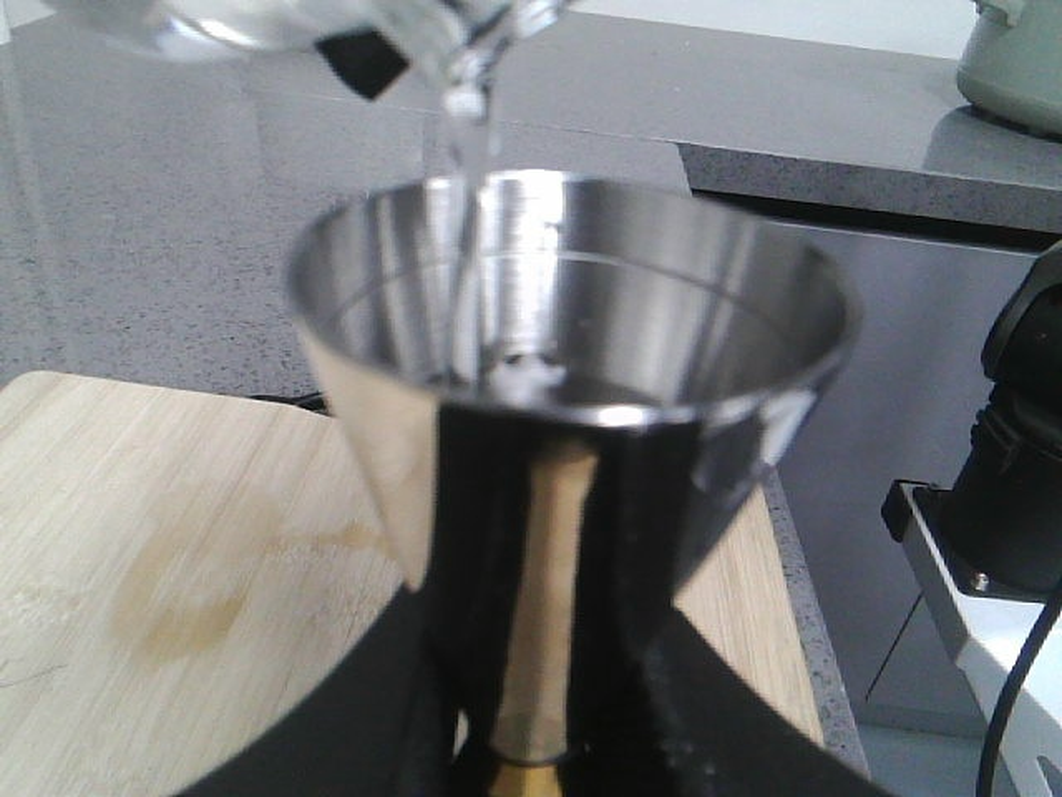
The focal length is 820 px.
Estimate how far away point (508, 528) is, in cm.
6.1
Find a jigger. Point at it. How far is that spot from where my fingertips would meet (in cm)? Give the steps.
Where the fingertips would meet: at (529, 598), depth ≈ 11.6 cm
Jigger: at (651, 336), depth ≈ 11.3 cm
Ahead = object depth − fingertip depth = 11.3 − 11.6 = -0.3 cm
Right of the fingertips ≈ 1.7 cm
Down from the fingertips ≈ -3.7 cm
Total distance = √(ahead² + right² + down²) = √((-0.3)² + 1.7² + (-3.7)²) = 4.1 cm
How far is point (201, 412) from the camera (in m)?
0.304
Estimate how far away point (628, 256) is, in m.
0.111
